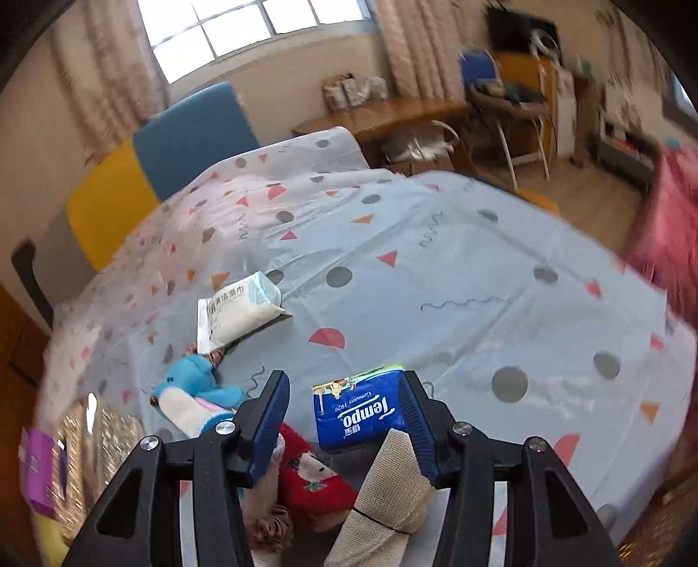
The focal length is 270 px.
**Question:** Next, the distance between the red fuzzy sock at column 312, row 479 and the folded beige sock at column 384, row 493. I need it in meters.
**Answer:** I'd say 0.051 meters.

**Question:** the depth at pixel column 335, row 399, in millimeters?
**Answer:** Approximately 194 millimeters.

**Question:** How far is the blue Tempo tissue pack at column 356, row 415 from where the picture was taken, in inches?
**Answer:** Around 7.1 inches.

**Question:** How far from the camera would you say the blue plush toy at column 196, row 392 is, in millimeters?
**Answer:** Around 214 millimeters.

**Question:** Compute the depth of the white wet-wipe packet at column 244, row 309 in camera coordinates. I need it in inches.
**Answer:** About 11.1 inches.

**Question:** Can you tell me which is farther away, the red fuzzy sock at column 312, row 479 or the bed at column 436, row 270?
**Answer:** The bed is deeper.

